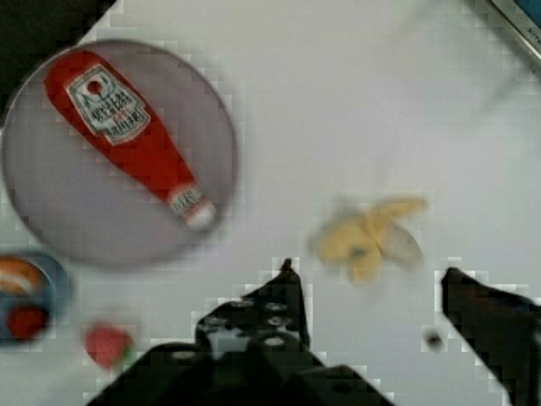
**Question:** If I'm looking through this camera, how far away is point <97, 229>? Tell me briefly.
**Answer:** Approximately 57.7 cm.

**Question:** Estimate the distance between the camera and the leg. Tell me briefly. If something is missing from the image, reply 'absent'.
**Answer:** absent

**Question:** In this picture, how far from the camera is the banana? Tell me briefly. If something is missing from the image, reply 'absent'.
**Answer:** Depth: 57.5 cm.

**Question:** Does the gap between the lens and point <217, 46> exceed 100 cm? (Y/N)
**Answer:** N

